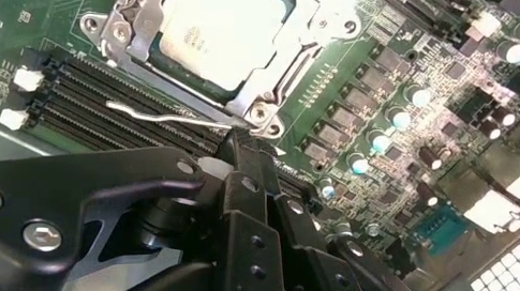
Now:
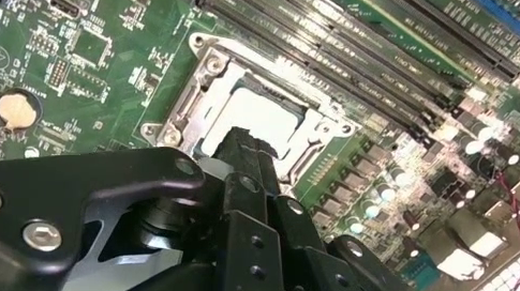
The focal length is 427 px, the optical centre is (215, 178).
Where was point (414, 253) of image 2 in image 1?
[432, 201]
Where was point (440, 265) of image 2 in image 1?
[466, 214]
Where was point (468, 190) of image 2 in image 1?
[505, 115]
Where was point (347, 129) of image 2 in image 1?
[352, 28]
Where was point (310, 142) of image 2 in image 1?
[302, 45]
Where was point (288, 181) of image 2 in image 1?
[275, 99]
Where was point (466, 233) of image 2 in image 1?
[501, 174]
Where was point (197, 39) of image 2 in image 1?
out of view
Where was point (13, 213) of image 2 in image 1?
on the gripper
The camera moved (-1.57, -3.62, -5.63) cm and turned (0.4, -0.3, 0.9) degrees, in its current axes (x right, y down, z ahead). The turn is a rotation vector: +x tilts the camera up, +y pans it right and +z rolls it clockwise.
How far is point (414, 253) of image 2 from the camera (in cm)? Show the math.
In image 1: (432, 201)
Lens distortion: small
Corrected for the turn = (432, 201) rotated by (-0.4, 0.3, -0.9) degrees = (435, 201)
Disparity in y = 201 - 253 = -52 px
Pixels from centre = 201 - 178 = 23 px
Depth = (focal length * move down - pixels from centre * move ahead) / disparity = (427 * (-3.62) - 23 * (-5.63)) / (-52) = (-1545.74 - (-129.49)) / (-52) = -1416.25 / (-52) = 27.2 cm
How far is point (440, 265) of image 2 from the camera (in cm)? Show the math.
In image 1: (466, 214)
Lens distortion: small
Corrected for the turn = (466, 214) rotated by (-0.4, 0.3, -0.9) degrees = (470, 213)
Disparity in y = 213 - 265 = -52 px
Pixels from centre = 213 - 178 = 35 px
Depth = (focal length * move down - pixels from centre * move ahead) / disparity = (427 * (-3.62) - 35 * (-5.63)) / (-52) = (-1545.74 - (-197.05)) / (-52) = -1348.69 / (-52) = 25.9 cm
